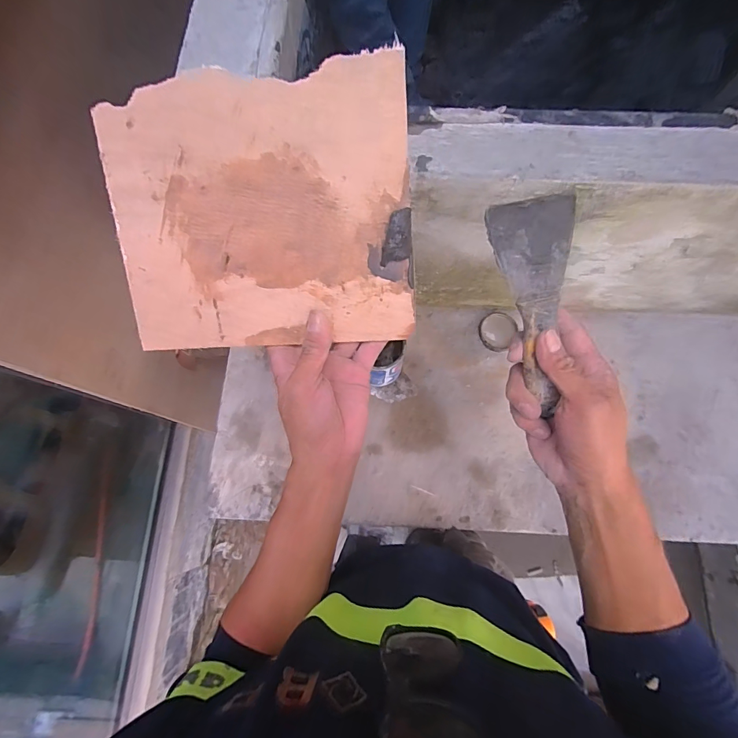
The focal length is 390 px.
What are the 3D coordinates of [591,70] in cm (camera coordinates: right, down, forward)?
(98.7, -132.4, 173.8)

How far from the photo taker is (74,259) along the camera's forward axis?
2.399ft

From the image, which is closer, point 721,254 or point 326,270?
point 326,270

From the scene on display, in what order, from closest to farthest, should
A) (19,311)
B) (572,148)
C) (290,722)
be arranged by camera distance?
(290,722) < (572,148) < (19,311)

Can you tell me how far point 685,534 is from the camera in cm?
77.9

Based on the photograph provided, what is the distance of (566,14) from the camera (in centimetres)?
153.3

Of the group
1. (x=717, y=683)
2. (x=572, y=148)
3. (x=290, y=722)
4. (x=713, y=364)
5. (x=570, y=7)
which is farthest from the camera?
(x=570, y=7)

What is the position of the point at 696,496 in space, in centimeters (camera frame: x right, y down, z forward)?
(64.0, 24.9, 76.5)

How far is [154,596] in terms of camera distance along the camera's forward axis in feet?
3.641

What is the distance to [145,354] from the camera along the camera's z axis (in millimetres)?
950

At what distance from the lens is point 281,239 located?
0.319 m

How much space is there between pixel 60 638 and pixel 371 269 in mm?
2045

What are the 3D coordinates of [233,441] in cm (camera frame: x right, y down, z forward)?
(-28.2, 15.2, 81.7)

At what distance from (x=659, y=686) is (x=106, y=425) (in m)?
1.779

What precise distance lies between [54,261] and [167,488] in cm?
71.0

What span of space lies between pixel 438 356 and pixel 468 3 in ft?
5.020

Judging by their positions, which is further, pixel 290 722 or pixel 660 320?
pixel 660 320

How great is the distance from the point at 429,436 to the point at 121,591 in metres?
1.430

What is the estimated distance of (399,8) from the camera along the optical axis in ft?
3.523

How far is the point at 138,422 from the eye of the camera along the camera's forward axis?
5.375 ft

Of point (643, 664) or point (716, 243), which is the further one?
point (716, 243)

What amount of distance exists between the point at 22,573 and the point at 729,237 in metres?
2.239

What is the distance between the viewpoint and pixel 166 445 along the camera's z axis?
114.2 centimetres
